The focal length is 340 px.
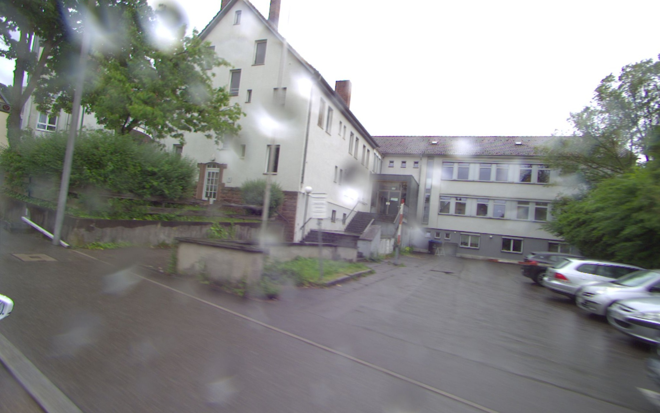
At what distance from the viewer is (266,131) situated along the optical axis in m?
19.6

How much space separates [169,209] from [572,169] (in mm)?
25540

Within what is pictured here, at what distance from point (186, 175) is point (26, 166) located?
14.2ft

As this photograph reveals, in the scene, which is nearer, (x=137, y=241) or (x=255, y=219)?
(x=137, y=241)

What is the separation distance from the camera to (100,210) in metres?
8.73

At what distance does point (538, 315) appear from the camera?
333 inches

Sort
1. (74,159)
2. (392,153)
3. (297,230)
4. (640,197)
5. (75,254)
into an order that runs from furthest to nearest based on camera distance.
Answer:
(392,153) > (297,230) > (640,197) > (74,159) > (75,254)

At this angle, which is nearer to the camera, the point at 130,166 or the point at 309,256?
the point at 130,166

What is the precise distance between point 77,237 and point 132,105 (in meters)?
4.24

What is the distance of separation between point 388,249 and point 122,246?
1716 centimetres

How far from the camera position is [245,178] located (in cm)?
1991

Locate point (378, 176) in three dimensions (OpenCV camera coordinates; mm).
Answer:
(4368, -3540, 31413)

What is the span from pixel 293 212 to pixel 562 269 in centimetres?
1228

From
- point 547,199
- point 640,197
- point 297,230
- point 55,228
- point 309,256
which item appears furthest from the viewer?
point 547,199

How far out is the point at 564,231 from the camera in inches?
980

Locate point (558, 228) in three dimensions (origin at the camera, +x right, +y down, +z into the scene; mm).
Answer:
(16593, 895, 24784)

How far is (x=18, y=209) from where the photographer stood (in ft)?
33.8

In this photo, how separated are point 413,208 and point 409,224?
2.34 meters

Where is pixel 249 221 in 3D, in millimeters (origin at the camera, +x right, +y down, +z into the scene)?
(-3664, 262, 15045)

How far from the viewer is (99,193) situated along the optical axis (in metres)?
8.74

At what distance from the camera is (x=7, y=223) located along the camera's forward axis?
29.5ft

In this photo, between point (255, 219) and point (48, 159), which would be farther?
point (255, 219)

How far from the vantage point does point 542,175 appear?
35523mm
